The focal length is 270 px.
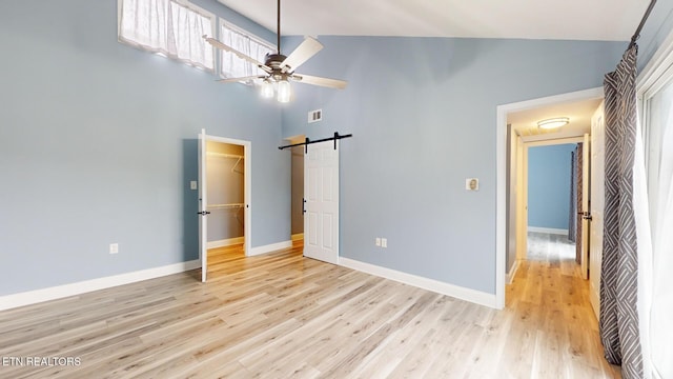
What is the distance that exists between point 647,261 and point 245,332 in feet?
9.74

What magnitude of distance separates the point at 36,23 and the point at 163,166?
1.94m

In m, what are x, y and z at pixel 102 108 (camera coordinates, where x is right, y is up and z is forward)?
(-2.96, 1.02, 3.41)

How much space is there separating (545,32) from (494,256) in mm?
2231

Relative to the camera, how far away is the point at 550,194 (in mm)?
7656

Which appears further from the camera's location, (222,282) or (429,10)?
(222,282)

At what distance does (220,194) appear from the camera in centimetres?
579

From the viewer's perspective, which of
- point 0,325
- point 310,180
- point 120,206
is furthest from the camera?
point 310,180

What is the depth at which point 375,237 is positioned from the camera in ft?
13.2

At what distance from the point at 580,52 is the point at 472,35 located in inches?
39.2

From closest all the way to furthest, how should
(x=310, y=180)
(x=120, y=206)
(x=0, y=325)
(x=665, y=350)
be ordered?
(x=665, y=350), (x=0, y=325), (x=120, y=206), (x=310, y=180)

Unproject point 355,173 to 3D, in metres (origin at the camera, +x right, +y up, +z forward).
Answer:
(0.31, 0.26, 4.26)

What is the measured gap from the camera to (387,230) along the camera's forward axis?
3883mm

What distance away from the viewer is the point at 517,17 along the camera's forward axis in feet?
7.55

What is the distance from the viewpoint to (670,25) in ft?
5.09

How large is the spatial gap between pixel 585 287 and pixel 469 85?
9.86 ft

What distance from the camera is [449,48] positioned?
3236mm

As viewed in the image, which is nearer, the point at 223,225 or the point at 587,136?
the point at 587,136

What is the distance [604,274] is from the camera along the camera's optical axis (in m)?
2.15

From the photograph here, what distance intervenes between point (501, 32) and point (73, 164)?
4.98 meters

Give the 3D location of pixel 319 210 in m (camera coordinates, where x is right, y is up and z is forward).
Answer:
(-0.31, -0.37, 4.86)

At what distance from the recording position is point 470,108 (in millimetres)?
3105

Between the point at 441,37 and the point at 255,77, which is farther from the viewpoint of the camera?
the point at 441,37
